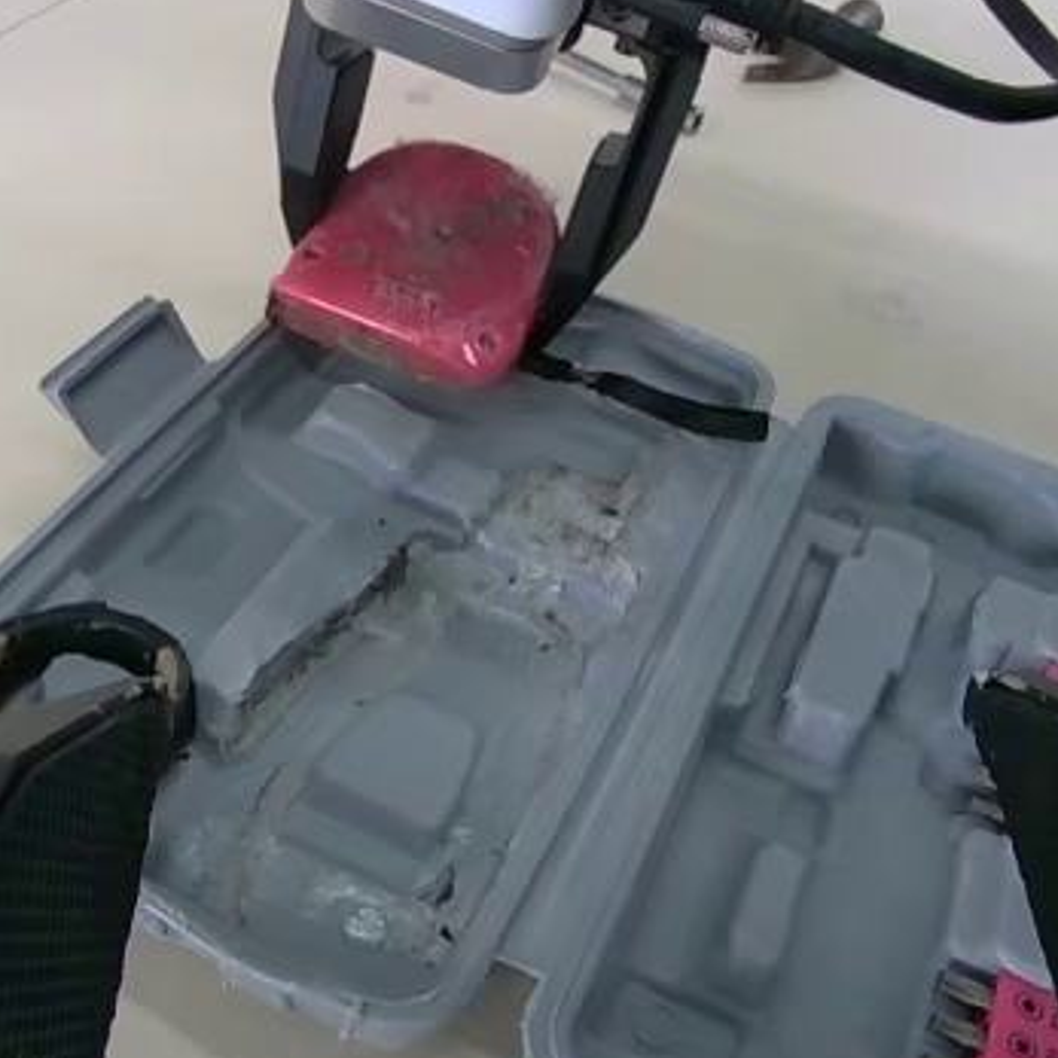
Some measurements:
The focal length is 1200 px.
<question>From this photo, how wide is the red tape measure?</question>
<answer>55 mm</answer>
